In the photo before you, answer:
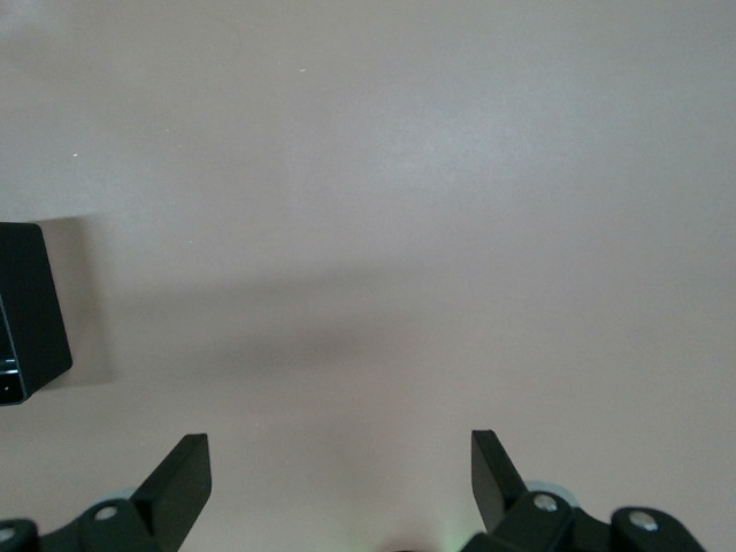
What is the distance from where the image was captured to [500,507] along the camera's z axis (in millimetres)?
118

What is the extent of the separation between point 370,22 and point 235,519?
76.1 centimetres

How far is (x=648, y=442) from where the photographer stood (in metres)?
0.648

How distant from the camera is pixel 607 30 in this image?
552 millimetres

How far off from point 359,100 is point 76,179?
41.2 centimetres

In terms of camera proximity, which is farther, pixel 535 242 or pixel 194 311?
pixel 194 311

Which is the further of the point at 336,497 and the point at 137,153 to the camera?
the point at 336,497

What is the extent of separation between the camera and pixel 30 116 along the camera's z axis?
1.990ft

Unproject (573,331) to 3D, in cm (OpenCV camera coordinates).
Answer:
(28.5, 7.6, 62.4)

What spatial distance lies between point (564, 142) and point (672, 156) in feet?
0.465

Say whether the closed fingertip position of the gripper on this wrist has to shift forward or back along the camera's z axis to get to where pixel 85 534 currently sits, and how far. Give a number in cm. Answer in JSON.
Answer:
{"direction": "back", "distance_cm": 6.7}

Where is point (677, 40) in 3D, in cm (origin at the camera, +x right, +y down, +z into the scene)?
(38.2, -29.5, 54.9)

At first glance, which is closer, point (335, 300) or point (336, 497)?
point (335, 300)

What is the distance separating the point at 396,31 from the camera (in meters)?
0.565

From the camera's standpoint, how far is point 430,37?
0.564 m

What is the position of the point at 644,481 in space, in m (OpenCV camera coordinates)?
(0.410, 0.305, 0.660)

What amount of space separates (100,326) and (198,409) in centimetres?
19.2

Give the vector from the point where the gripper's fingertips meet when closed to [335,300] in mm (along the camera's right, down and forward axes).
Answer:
(-40, -27, 470)

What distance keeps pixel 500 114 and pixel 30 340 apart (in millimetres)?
683

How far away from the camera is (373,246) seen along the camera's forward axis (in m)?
0.617

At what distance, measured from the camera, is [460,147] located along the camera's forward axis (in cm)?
58.7

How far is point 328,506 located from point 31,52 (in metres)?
0.773

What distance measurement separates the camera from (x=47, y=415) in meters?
0.691

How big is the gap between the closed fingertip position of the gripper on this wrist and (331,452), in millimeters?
557

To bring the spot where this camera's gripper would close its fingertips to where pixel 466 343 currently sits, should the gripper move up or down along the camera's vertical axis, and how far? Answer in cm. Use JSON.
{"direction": "down", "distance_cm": 3.4}
